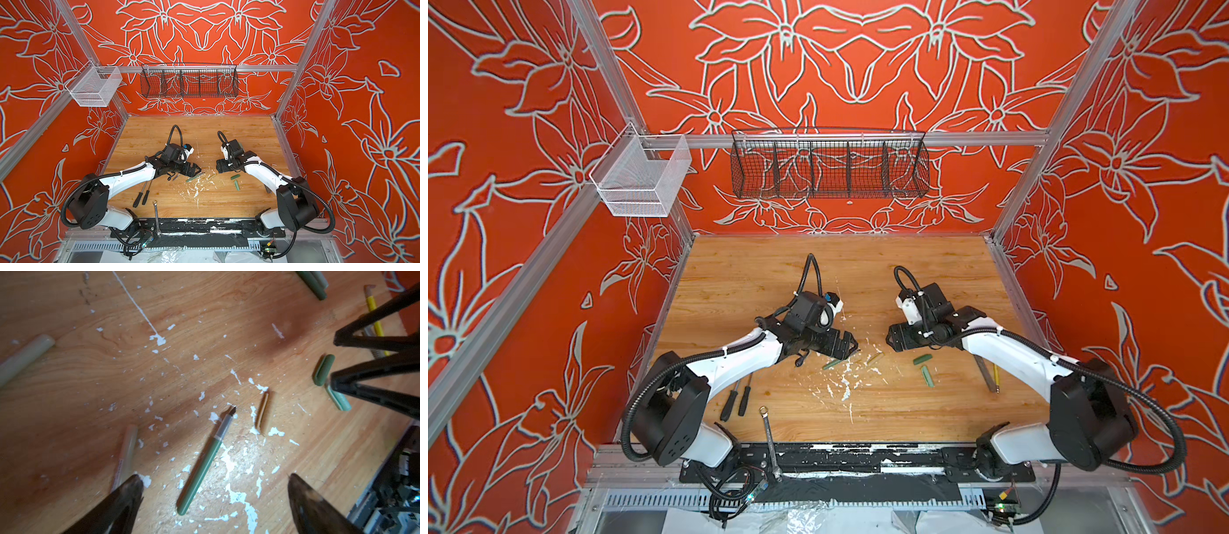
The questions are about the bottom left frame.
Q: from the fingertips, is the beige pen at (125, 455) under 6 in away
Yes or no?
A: yes
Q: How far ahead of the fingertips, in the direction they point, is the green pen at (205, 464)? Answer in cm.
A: 5.5 cm
